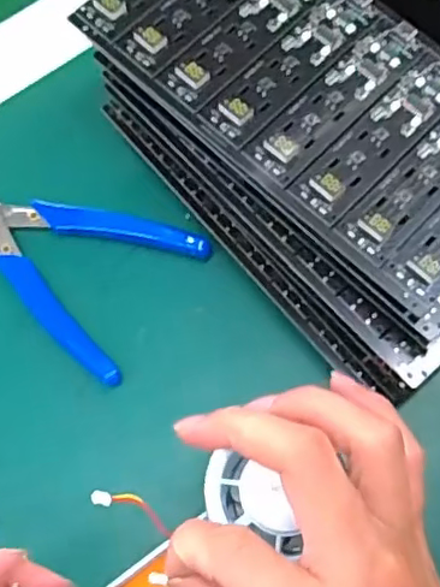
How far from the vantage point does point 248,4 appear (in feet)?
1.043

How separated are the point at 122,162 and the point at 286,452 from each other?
0.655ft

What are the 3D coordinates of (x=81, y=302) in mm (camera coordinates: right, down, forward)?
(-66, 5, 337)

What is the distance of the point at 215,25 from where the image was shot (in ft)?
1.029

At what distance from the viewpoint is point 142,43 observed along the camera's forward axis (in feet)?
1.010

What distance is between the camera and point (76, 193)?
0.361m

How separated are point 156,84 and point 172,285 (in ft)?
0.298

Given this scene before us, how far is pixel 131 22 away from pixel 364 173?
121 millimetres

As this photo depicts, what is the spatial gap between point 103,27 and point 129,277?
110 millimetres

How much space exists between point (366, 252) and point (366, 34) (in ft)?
0.334

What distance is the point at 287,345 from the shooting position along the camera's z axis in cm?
32.2

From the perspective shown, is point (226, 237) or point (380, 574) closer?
point (380, 574)

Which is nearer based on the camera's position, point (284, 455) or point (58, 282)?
point (284, 455)

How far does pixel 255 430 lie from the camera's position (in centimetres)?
22.3

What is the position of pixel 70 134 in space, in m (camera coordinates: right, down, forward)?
(-0.076, -0.080, 0.368)

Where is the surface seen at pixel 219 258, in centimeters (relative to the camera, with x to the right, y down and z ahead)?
(0.0, -1.7, 34.4)

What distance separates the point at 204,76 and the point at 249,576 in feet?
0.653

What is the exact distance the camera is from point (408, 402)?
0.308m

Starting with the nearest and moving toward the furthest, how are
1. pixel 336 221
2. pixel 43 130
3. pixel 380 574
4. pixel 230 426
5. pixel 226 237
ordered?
pixel 380 574
pixel 230 426
pixel 336 221
pixel 226 237
pixel 43 130

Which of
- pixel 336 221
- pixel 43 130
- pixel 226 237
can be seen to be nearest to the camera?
pixel 336 221

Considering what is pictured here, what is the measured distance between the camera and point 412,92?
11.73 inches

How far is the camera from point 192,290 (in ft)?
1.114

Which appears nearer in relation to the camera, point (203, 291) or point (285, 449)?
point (285, 449)
